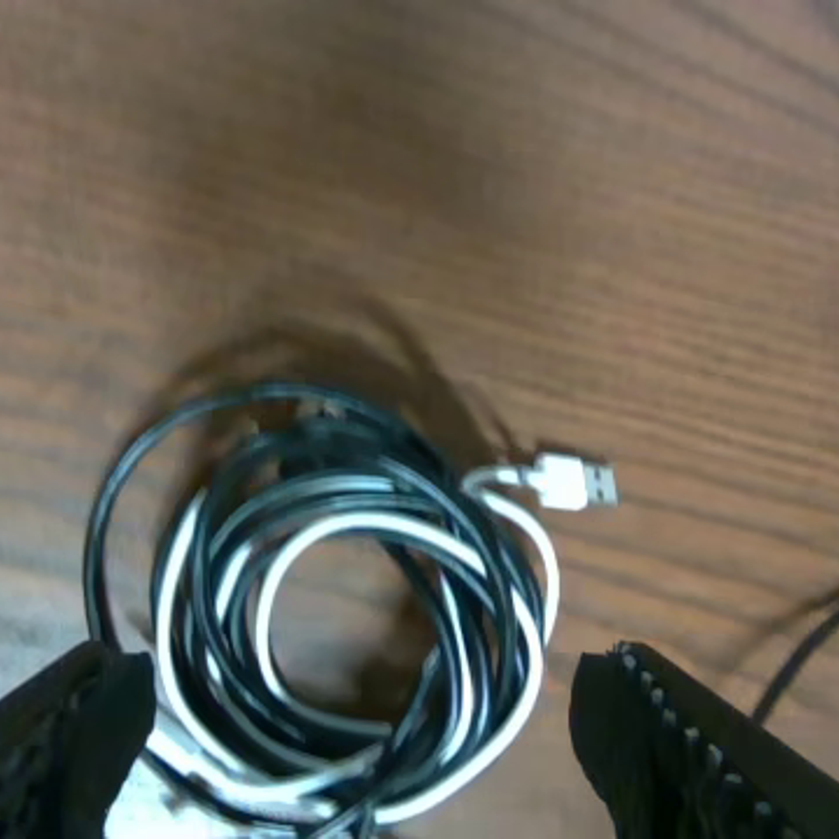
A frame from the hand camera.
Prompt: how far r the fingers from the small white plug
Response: The distance separating the small white plug from the fingertips is 14.9 cm.

